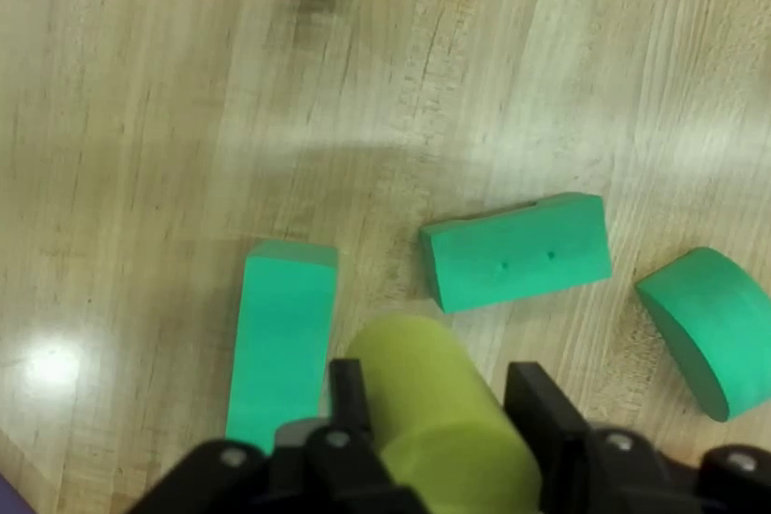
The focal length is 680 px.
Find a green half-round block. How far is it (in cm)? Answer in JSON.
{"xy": [728, 335], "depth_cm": 30.0}
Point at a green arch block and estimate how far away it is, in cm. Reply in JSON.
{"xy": [282, 338], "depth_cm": 27.2}
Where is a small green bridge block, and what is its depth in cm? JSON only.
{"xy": [518, 250], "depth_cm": 30.0}
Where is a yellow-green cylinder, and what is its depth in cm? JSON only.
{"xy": [453, 450], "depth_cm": 14.3}
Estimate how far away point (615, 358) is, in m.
0.346
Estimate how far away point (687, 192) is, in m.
0.326
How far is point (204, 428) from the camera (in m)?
0.366
